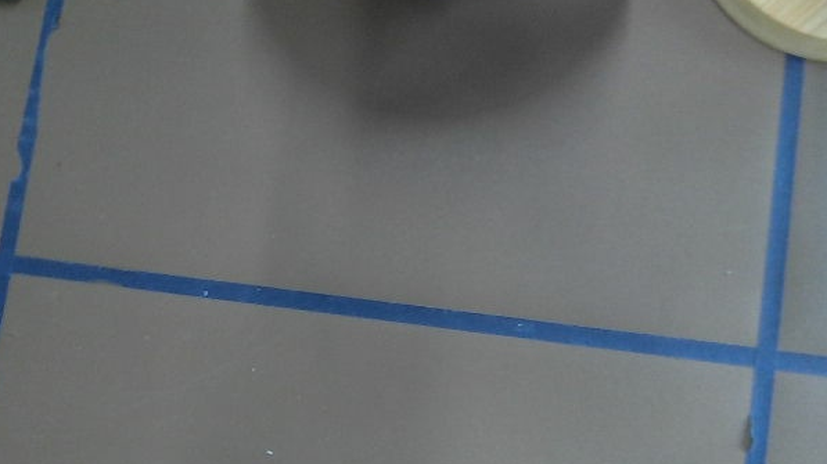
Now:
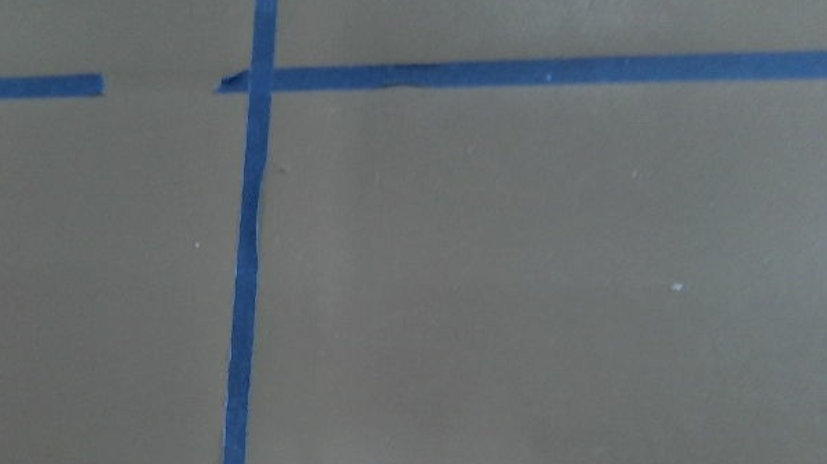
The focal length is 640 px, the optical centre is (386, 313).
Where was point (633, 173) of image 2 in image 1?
[255, 368]
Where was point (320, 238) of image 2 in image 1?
[33, 389]
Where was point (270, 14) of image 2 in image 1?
[16, 214]
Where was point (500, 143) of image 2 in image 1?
[169, 335]
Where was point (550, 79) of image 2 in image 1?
[208, 294]
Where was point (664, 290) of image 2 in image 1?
[265, 452]
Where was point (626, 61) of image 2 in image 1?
[259, 289]
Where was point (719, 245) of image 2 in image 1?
[304, 425]
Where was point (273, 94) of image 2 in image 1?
[12, 275]
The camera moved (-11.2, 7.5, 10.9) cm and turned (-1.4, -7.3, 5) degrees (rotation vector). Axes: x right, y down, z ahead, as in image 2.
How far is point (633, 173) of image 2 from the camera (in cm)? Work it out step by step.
In image 1: (255, 368)
Lens distortion: small
Corrected for the turn = (255, 368) rotated by (1.4, 7.3, -5) degrees = (343, 359)
Parallax in x = 343 − 633 = -290 px
Pixels from centre = 343 − 386 = -43 px
Depth = (focal length × move right − pixels from centre × move ahead) ÷ parallax = (640 × (-11.2) − (-43) × 10.9) ÷ (-290) = (-7168 − (-468.7)) ÷ (-290) = -6699.3 ÷ (-290) = 23.1 cm
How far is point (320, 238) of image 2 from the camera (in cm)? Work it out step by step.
In image 1: (33, 389)
Lens distortion: small
Corrected for the turn = (33, 389) rotated by (1.4, 7.3, -5) degrees = (140, 394)
Parallax in x = 140 − 320 = -180 px
Pixels from centre = 140 − 386 = -246 px
Depth = (focal length × move right − pixels from centre × move ahead) ÷ parallax = (640 × (-11.2) − (-246) × 10.9) ÷ (-180) = (-7168 − (-2681.4)) ÷ (-180) = -4486.6 ÷ (-180) = 24.9 cm
